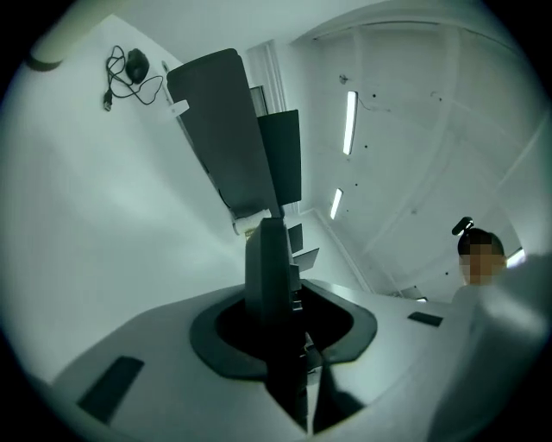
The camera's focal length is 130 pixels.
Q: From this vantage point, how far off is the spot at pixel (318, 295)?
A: approx. 82 mm
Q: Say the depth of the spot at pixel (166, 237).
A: approx. 179 mm
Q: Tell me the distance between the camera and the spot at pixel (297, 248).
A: approx. 1554 mm
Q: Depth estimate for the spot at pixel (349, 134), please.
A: approx. 2010 mm
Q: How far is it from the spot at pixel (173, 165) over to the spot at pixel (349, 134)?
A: approx. 2774 mm
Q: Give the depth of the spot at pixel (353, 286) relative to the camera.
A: approx. 3348 mm
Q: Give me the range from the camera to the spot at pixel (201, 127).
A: approx. 345 mm
